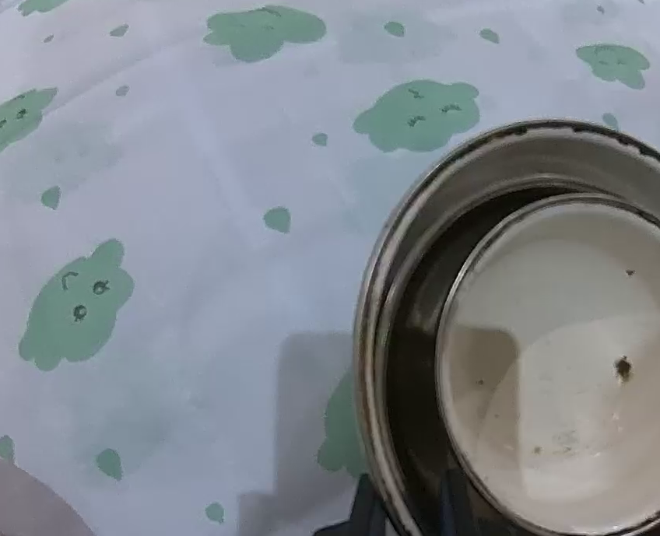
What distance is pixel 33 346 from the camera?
0.190 metres

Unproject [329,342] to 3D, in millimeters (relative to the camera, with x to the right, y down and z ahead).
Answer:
(0, 31, 195)

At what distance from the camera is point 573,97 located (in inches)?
9.86

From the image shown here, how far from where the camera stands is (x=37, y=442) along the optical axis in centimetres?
17.5

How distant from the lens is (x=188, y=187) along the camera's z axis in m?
0.217

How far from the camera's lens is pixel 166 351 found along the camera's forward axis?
191 mm

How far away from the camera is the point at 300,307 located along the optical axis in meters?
0.200

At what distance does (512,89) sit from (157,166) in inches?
7.63

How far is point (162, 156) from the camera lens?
0.222 meters

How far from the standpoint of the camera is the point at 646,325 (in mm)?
144

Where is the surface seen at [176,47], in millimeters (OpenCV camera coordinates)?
(-92, -130, 246)

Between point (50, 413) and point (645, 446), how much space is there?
24.5 cm

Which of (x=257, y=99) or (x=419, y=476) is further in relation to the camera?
(x=257, y=99)

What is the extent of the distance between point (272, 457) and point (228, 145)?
0.144m

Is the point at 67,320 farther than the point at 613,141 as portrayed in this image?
Yes

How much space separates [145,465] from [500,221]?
164mm

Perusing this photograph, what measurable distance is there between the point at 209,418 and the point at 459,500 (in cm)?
11.9

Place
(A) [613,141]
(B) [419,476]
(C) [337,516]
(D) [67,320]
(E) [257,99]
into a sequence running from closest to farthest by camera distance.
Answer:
(B) [419,476] < (A) [613,141] < (C) [337,516] < (D) [67,320] < (E) [257,99]

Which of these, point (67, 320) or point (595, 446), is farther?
point (67, 320)

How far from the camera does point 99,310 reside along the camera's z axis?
196 mm

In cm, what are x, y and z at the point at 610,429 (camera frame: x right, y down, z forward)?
(10.3, 5.7, 14.5)

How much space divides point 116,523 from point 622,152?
0.798 feet

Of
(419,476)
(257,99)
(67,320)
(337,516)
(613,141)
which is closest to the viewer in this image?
(419,476)
